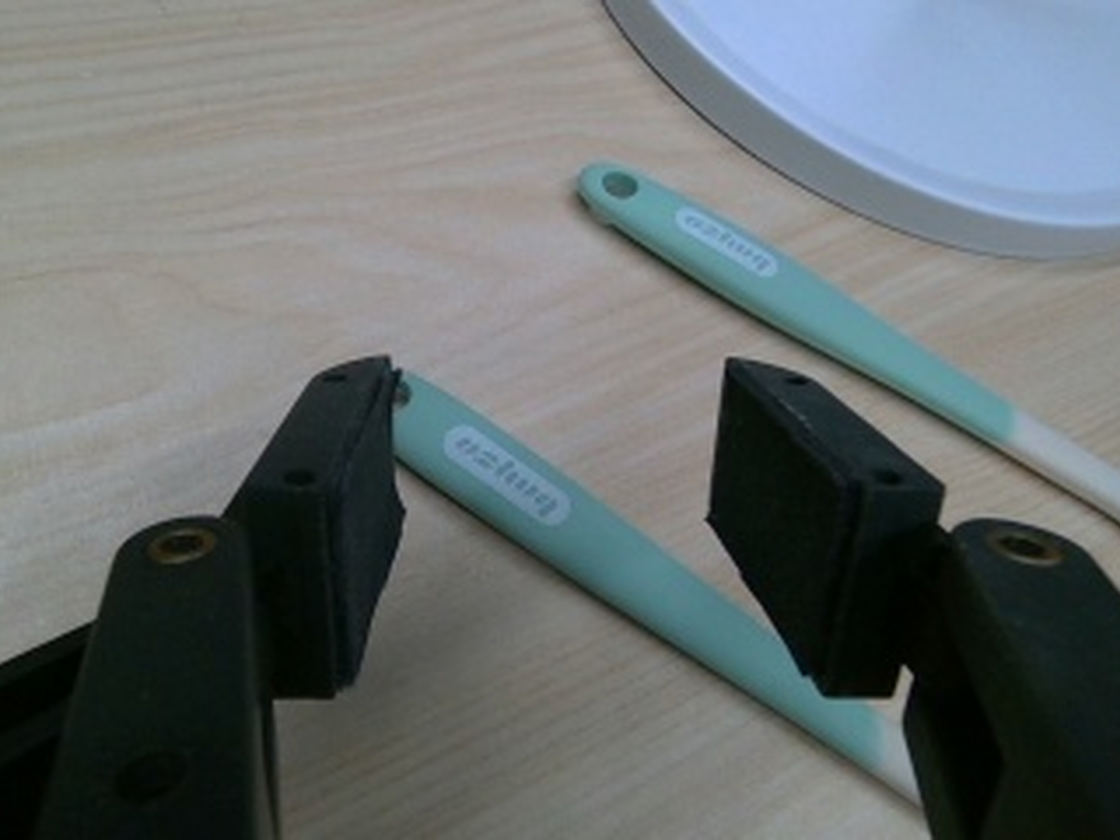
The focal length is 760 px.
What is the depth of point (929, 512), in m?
0.08
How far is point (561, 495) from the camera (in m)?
0.13
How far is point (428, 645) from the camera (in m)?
0.12
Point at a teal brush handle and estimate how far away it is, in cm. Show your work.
Location: (453, 446)
Endpoints: (638, 618), (678, 561)
Apparent size = √((678 - 638)² + (618 - 561)²) = 70 px
Real size ≈ 1.2 cm
Depth = focal length × real size / apparent size = 760 × 1.2 / 70 = 13.0 cm
